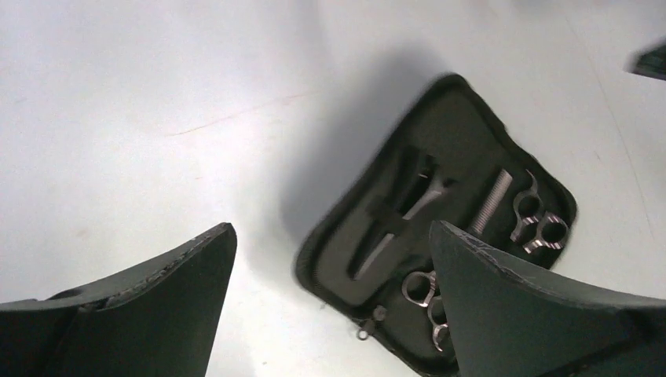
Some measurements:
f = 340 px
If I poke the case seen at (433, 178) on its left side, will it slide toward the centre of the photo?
No
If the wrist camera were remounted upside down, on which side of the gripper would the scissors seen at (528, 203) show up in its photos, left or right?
Left
